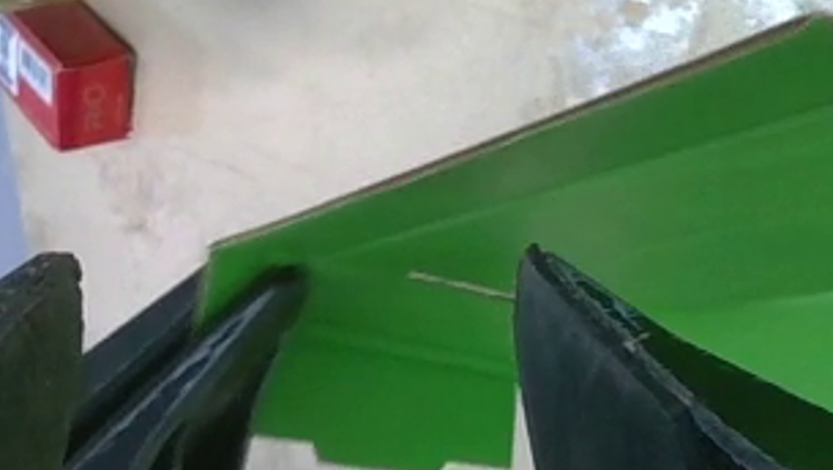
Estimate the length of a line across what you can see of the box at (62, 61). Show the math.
Physical size: about 6.2 cm
Opposite edges: (16, 99), (108, 26)
Apparent size = sqrt((108 - 16)^2 + (99 - 26)^2) = 117 px
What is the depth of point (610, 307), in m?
0.119
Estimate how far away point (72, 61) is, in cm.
50.7
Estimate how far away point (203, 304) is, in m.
0.197
